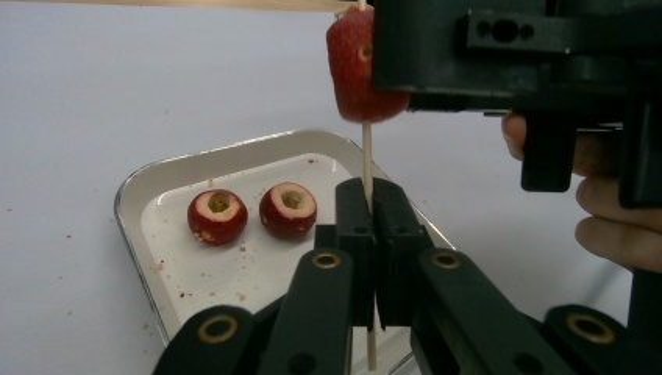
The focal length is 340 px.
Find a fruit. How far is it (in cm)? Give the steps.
Location: (217, 208)
Edge pixels: (188, 217), (247, 217)
Size in pixels = 247 - 188 = 59 px
Actual size ≈ 2.9 cm
Depth = focal length · actual size / size in pixels = 340 · 2.9 / 59 = 16.7 cm
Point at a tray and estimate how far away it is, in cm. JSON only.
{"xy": [199, 277], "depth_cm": 16.2}
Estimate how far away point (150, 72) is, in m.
0.27
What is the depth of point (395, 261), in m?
0.07
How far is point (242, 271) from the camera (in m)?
0.17
